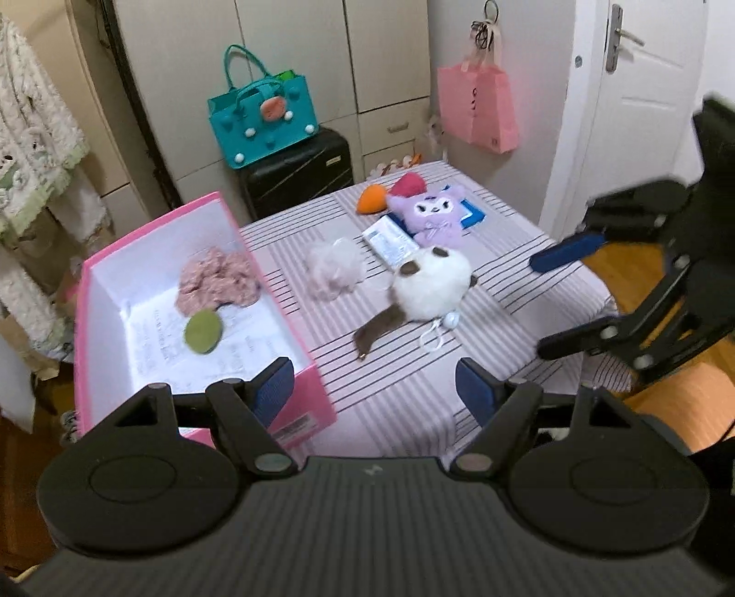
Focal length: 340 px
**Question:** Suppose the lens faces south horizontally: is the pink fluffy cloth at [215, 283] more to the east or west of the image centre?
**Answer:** east

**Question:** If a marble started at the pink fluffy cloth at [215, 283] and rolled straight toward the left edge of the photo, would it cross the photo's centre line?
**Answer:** no

